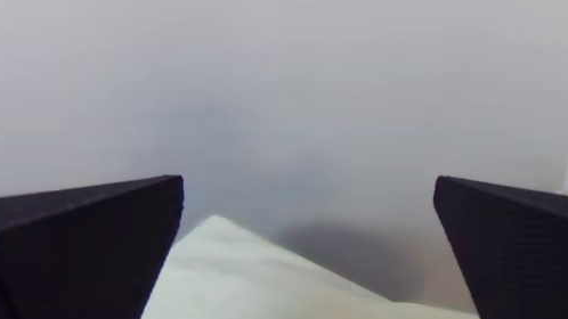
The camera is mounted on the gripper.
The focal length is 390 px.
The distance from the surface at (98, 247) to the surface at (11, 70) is 249 millimeters.
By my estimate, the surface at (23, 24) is 222 millimeters from the camera.
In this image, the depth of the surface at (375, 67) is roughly 311 millimeters.
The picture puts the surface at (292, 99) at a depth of 308 millimeters.
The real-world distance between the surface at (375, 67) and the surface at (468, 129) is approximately 141 millimeters.
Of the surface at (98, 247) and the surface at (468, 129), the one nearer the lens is the surface at (98, 247).
